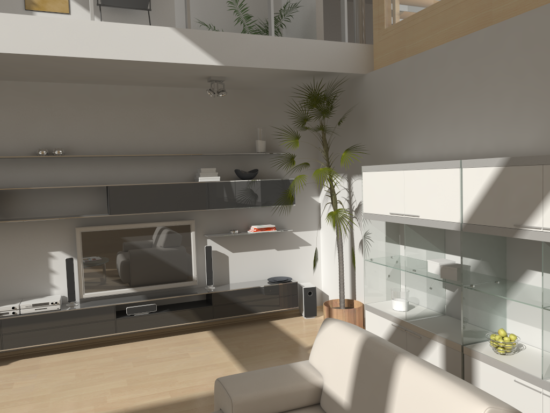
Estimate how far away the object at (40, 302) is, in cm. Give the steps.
Edge pixels: (20, 303), (61, 301)
True size: about 39.7 cm
Apparent size = sqrt((61 - 20)^2 + (303 - 301)^2) = 41 px
Focal length: about 480 px
Distance = focal length * true size / apparent size = 480 * 39.7 / 41 = 464.8 cm
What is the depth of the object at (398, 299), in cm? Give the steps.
Edge pixels: (399, 288), (399, 311)
True size: about 20.2 cm
Apparent size = 311 - 288 = 23 px
Distance = focal length * true size / apparent size = 480 * 20.2 / 23 = 421.6 cm
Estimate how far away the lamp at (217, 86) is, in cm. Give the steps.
Edge pixels: (206, 91), (226, 91)
True size: about 20.1 cm
Apparent size = 226 - 206 = 20 px
Distance = focal length * true size / apparent size = 480 * 20.1 / 20 = 482.4 cm
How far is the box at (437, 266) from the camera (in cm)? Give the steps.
Edge pixels: (427, 264), (455, 263)
True size: about 21.6 cm
Apparent size = sqrt((455 - 427)^2 + (264 - 263)^2) = 28 px
Distance = focal length * true size / apparent size = 480 * 21.6 / 28 = 370.3 cm
